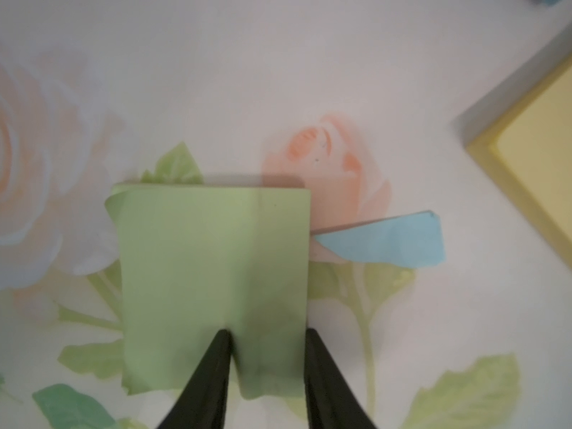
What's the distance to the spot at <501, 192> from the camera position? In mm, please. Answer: 89 mm.
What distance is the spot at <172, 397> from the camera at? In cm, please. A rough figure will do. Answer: 12 cm.
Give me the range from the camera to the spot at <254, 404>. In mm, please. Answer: 112 mm.
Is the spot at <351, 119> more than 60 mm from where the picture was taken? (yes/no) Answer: Yes.
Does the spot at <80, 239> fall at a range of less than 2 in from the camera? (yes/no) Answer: No.
